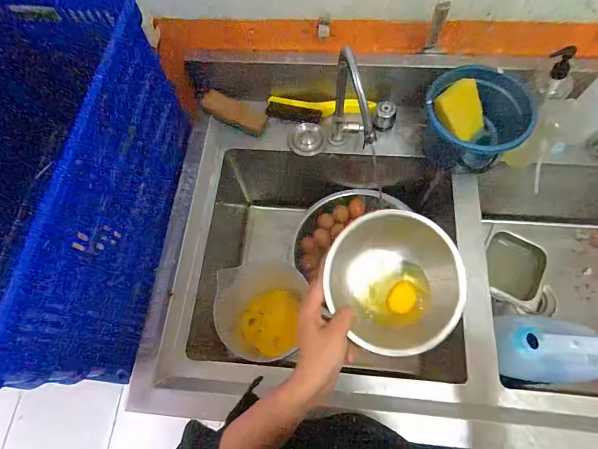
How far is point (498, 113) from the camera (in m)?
0.644
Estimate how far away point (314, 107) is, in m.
0.791
